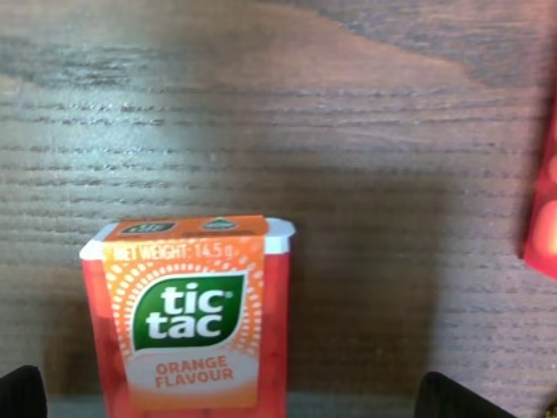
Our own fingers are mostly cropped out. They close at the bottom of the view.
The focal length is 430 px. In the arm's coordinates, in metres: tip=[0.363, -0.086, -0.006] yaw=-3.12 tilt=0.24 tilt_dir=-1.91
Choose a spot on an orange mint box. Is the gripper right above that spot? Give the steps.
Orange mint box: pixel (191, 337)
Going straight down, the gripper lands at: (222, 398)
Offset right in the image ≈ -0.006 m
Offset up in the image ≈ 0.020 m
Image right, in the arm's axes = (cos(yaw), sin(yaw)) = (cos(-3.12), sin(-3.12)) = (-1.000, -0.022)
Image up, in the arm's axes = (-sin(yaw), cos(yaw)) = (0.022, -1.000)
Move = offset right × image right + offset up × image up = -0.006 × (-1.000, -0.022) + 0.020 × (0.022, -1.000) = (0.006, -0.020) m
Target = tip + move = (0.363, -0.086) + (0.006, -0.020) = (0.369, -0.106) m
Distance to move = √(0.006² + (-0.020)²) = 0.021 m
Lined up (within 0.02 m)? 0.021 ≥ 0.02, so no
